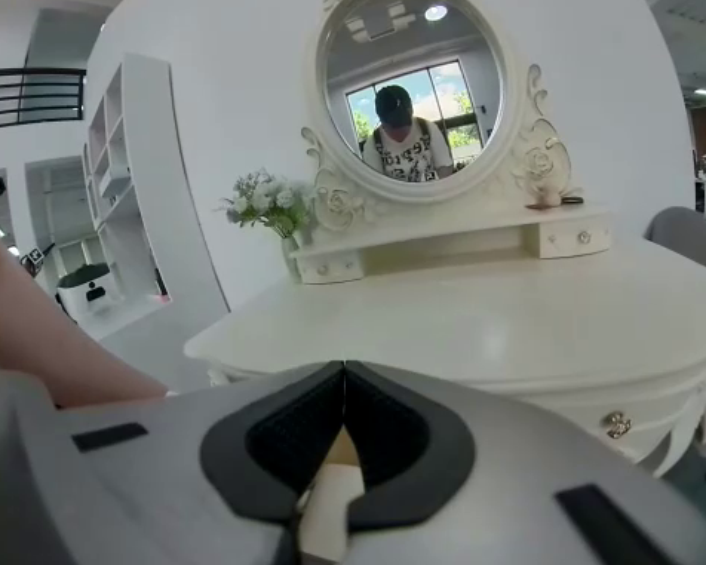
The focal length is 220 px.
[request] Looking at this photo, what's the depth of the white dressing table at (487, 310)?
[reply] Around 29.3 cm.
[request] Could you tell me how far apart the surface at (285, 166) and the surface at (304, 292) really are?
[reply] Around 37.8 cm.
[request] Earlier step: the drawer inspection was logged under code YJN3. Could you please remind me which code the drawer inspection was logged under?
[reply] The drawer inspection was logged under code YJN3.
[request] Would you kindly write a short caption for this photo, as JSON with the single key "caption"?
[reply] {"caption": "A gripper faces a white dressing table with a carved mirror and a vase of flowers"}
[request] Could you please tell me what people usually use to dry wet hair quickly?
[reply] A hairdryer
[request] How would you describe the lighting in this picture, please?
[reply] Bright and fairly even
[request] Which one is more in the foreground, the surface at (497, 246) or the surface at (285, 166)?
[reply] The surface at (497, 246).
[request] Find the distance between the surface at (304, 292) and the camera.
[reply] Around 52.3 cm.
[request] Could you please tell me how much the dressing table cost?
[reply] I'm afraid the photo doesn't show what the dressing table cost.
